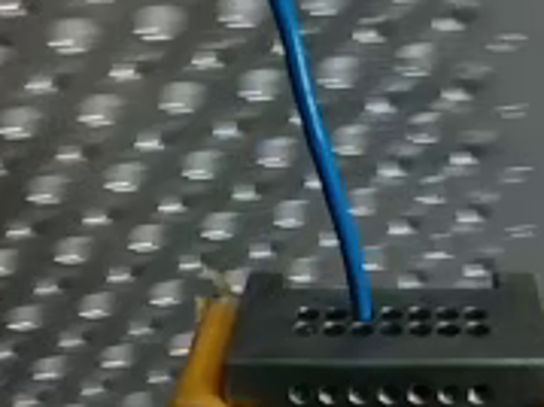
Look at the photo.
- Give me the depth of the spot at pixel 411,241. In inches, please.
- The camera is 10.1 inches from the spot at pixel 411,241.
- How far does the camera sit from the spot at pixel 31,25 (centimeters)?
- 21.9 centimeters, roughly.
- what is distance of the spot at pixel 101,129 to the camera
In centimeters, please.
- The spot at pixel 101,129 sits about 23.5 centimeters away.
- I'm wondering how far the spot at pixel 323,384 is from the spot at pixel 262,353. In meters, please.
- 0.008 meters
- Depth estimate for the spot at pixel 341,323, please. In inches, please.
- The spot at pixel 341,323 sits about 4.6 inches away.
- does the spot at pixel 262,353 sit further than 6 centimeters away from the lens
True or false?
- True.
